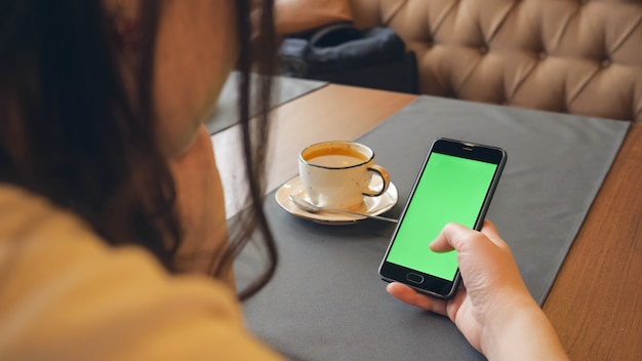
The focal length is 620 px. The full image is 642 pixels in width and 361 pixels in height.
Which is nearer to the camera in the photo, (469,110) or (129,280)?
(129,280)

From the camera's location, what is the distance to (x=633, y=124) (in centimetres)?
108

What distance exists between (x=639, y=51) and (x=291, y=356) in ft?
5.10

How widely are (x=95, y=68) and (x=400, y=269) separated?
0.43 metres

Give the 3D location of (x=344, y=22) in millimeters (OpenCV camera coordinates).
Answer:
(77, -527, 2061)

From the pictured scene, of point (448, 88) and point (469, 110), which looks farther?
point (448, 88)

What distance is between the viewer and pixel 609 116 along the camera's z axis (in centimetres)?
178

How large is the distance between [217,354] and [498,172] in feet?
1.76

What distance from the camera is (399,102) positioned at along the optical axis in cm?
122

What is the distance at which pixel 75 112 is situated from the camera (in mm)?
302

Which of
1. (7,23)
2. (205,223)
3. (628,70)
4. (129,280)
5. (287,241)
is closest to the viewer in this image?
(129,280)

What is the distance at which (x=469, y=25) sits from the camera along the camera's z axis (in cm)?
194

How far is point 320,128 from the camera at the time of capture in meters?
1.09

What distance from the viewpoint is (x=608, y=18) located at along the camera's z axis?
1.74m

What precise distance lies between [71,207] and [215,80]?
156 mm

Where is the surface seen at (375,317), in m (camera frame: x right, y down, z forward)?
(0.05, 0.13, 0.61)

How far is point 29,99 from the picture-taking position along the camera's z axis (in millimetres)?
289

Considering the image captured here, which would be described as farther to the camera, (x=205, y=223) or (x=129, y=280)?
(x=205, y=223)

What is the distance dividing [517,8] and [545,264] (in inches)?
53.9

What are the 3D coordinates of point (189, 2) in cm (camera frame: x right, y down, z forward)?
(-8, -11, 37)

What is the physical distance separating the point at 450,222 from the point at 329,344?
0.66 feet

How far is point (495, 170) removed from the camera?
2.26ft

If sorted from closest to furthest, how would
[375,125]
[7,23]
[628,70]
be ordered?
[7,23], [375,125], [628,70]
